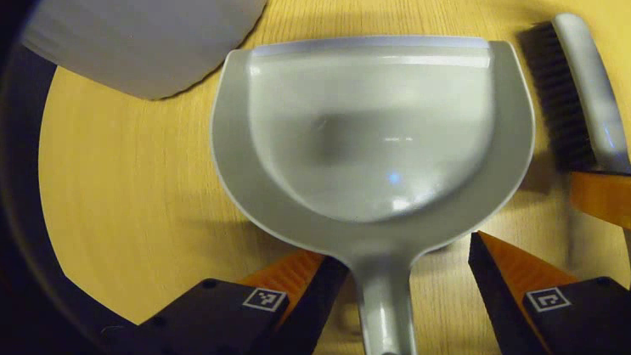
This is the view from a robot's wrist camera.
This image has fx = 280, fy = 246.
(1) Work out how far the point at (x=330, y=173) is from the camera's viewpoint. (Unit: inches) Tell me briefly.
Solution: Roughly 5.7 inches from the viewpoint.
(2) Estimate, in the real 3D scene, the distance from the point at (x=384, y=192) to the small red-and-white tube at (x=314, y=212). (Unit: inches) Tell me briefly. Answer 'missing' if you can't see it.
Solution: missing
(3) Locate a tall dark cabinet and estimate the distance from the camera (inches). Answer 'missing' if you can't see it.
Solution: missing
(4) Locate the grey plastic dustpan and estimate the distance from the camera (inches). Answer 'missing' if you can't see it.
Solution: (x=372, y=132), 5.5 inches
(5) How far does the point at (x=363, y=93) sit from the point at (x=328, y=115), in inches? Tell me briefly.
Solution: It comes to 0.9 inches.
